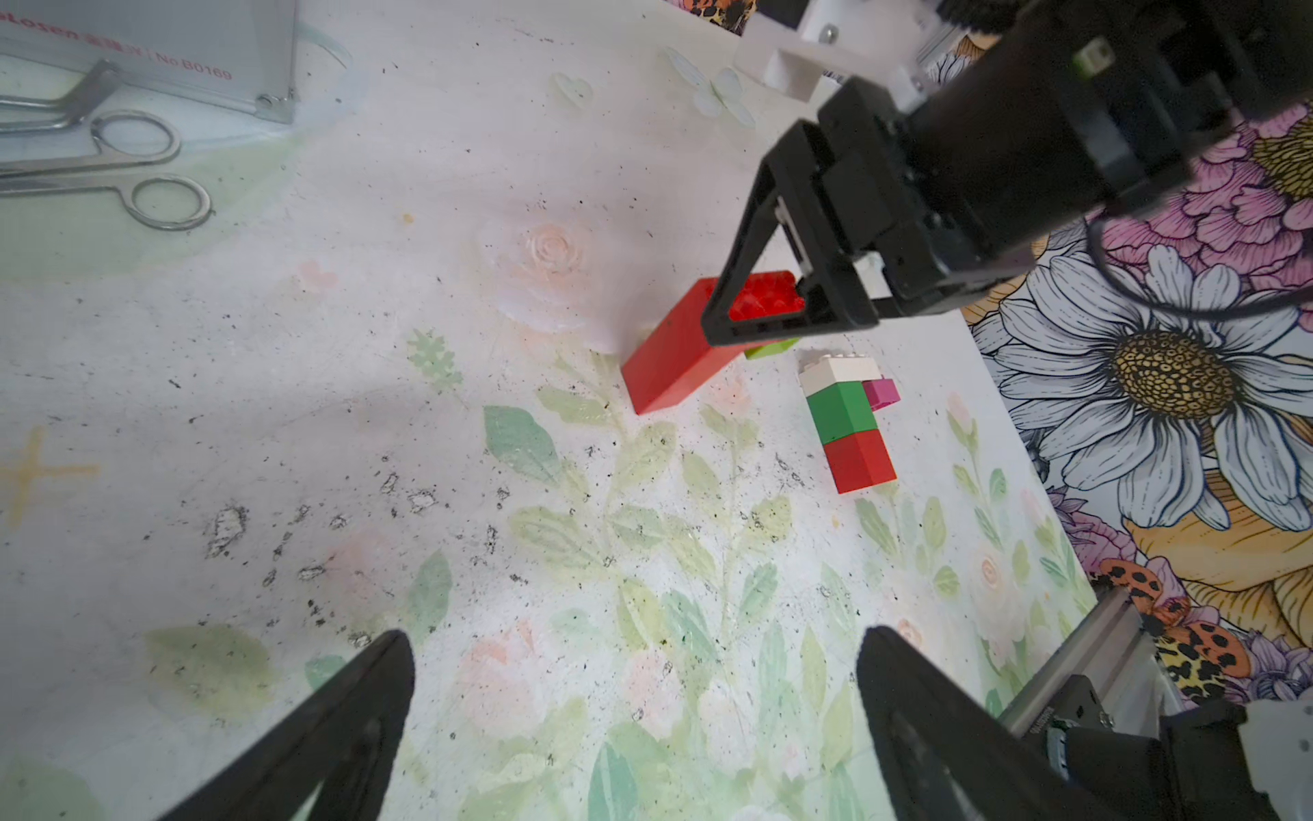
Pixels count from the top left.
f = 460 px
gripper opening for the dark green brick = 4 cm.
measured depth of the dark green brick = 36 cm.
